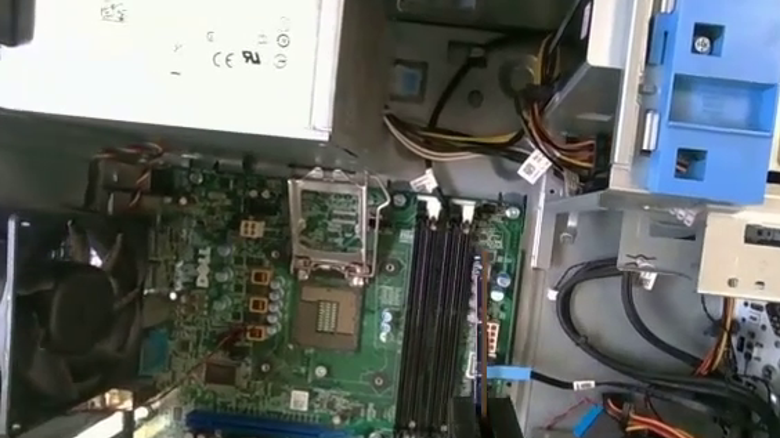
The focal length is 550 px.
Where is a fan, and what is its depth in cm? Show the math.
Pixel: (78, 290)
Opposite edges: (74, 404), (79, 223)
Apparent size = √((79 − 74)² + (404 − 223)²) = 181 px
Actual size ≈ 8.6 cm
Depth = focal length × actual size / apparent size = 550 × 8.6 / 181 = 26.1 cm
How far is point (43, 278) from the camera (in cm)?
22.9
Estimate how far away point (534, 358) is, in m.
0.369
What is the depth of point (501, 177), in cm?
35.4
